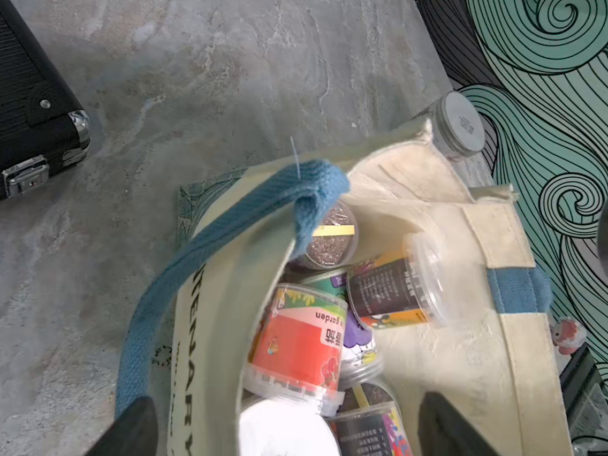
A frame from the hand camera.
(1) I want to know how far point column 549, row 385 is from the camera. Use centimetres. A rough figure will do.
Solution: 30
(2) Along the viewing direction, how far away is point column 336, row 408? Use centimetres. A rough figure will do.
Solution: 25
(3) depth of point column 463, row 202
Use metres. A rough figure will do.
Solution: 0.26
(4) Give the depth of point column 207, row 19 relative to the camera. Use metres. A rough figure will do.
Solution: 0.42
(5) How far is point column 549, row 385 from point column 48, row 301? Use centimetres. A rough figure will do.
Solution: 39
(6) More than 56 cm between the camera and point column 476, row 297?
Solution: no
